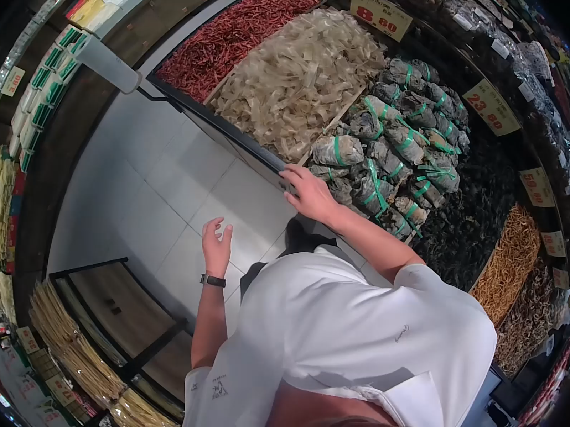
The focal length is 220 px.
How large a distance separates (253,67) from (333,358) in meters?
0.714

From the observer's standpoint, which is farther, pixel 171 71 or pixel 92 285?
pixel 92 285

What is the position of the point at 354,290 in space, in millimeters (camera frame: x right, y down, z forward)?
(94, 103, 270)

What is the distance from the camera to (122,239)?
1609 mm

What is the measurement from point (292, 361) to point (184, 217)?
162.4cm

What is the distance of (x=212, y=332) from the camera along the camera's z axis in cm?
42.2

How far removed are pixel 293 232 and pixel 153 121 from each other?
1484 mm

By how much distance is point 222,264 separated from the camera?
0.494 meters

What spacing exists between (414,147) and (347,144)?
17.7cm

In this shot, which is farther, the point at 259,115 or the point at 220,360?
the point at 259,115

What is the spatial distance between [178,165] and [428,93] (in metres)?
1.736

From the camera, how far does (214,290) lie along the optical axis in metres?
0.472

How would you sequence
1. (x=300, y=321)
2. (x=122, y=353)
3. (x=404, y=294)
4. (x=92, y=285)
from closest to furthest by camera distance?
(x=404, y=294), (x=300, y=321), (x=122, y=353), (x=92, y=285)

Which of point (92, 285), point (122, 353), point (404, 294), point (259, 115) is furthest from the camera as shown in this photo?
point (92, 285)

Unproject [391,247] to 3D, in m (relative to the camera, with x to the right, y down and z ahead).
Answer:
(0.214, 0.067, 0.396)

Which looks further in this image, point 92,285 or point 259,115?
point 92,285

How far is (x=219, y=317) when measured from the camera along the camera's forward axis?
0.456 metres

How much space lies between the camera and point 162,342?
1.179m

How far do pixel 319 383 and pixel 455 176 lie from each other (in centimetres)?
58.9

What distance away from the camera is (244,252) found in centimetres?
150.4

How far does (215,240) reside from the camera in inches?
20.36

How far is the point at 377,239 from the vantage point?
0.407 m

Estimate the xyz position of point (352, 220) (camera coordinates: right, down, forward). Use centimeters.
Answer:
(14.5, 1.4, 45.7)
